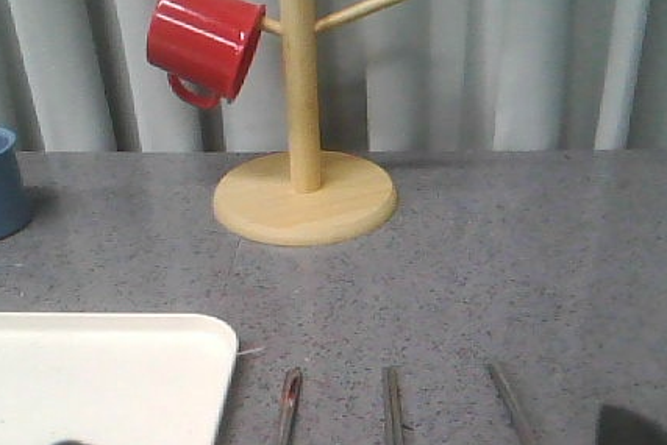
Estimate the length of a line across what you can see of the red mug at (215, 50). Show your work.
Real size: about 7.5 cm
Opposite edges: (149, 27), (251, 63)
Size in pixels = sqrt((251 - 149)^2 + (63 - 27)^2) = 108 px
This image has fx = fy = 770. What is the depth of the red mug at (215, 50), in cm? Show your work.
Distance from the camera = focal length * real size / size in pixels = 770 * 7.5 / 108 = 53.5 cm
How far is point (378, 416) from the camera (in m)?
0.421
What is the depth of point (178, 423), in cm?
41.8
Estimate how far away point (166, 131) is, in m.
0.739
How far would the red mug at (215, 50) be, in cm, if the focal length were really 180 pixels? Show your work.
Distance from the camera = focal length * real size / size in pixels = 180 * 7.5 / 108 = 12.5 cm
